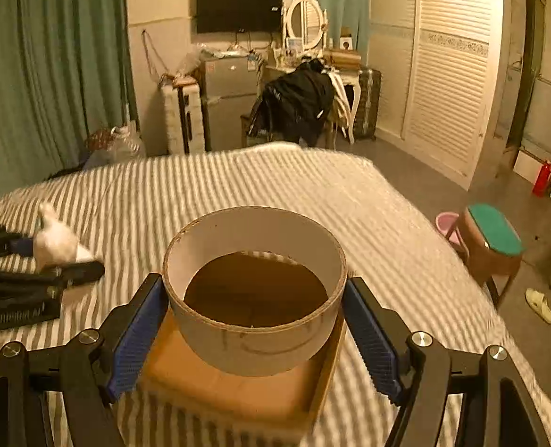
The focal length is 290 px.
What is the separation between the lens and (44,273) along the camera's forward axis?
0.445 feet

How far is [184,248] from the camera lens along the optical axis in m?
0.134

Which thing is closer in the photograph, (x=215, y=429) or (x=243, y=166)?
(x=215, y=429)

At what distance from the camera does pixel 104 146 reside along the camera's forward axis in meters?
1.782

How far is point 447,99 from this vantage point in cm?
192.5

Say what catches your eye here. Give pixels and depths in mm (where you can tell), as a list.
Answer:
- wide white cardboard ring (256,291)
- cardboard box (237,395): 309 mm
- small fridge (228,98): 2034 mm
- green-topped stool (492,239): 833 mm
- wardrobe (440,51): 1791 mm
- figurine (56,242): 159 mm

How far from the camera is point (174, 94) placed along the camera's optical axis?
1788 millimetres

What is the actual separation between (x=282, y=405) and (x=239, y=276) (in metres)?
0.183

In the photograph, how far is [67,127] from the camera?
6.304 ft

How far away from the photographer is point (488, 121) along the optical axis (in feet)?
5.451

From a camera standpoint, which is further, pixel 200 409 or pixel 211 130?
pixel 211 130

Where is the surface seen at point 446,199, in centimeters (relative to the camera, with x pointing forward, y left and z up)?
(190.5, -128.2, 16.0)

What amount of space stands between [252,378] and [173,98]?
76.16 inches

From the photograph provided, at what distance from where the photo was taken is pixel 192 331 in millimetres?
100

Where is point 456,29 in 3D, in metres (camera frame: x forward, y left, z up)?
(1.559, -1.452, 1.455)

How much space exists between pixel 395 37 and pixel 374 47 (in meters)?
0.319

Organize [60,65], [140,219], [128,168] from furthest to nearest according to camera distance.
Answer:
[60,65], [128,168], [140,219]

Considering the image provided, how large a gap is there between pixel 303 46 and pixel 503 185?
2291 mm
